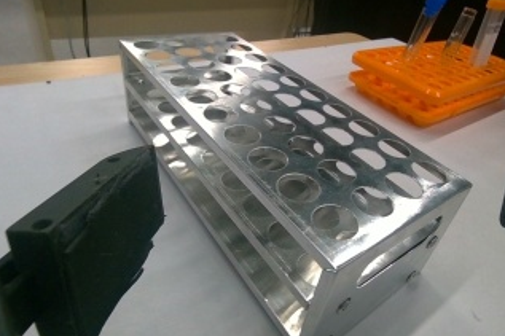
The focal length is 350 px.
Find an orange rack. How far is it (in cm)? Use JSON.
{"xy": [432, 88], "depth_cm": 36.0}
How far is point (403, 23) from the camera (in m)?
1.358
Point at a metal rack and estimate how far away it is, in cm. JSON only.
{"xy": [325, 204], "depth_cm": 14.4}
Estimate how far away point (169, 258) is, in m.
0.202
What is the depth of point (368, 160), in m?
0.178
